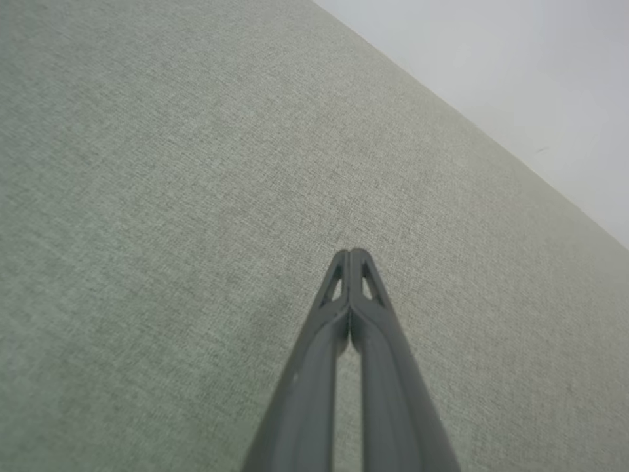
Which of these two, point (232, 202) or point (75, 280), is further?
point (232, 202)

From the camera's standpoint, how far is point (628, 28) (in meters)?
0.404

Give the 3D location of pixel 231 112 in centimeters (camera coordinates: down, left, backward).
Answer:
(-7.3, 4.8, -19.5)

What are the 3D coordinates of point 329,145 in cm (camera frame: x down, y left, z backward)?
(-6.0, -1.0, -21.3)

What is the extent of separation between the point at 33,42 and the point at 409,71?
0.525m

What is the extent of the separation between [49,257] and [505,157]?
425 millimetres

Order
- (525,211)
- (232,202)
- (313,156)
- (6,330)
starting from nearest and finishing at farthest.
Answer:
(6,330), (232,202), (313,156), (525,211)

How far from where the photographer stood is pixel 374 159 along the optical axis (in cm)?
22.6

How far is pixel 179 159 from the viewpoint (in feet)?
0.536

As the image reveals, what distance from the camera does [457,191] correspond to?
0.251m

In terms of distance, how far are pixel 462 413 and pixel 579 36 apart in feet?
1.908

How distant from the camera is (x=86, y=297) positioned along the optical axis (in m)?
0.123

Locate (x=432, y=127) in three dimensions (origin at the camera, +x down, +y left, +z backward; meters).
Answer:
(-0.107, -0.116, -0.308)

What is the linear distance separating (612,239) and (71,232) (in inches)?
22.41

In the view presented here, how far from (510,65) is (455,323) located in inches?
20.15

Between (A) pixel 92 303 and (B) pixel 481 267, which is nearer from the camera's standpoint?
(A) pixel 92 303

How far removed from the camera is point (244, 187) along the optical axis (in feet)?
0.554

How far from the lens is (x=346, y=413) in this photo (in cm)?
13.3

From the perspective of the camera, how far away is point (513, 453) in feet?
0.491

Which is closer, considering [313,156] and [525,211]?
[313,156]

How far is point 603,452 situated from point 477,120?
533 mm

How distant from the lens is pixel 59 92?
0.160 meters

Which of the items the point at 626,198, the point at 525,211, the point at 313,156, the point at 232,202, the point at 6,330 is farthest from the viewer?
the point at 626,198
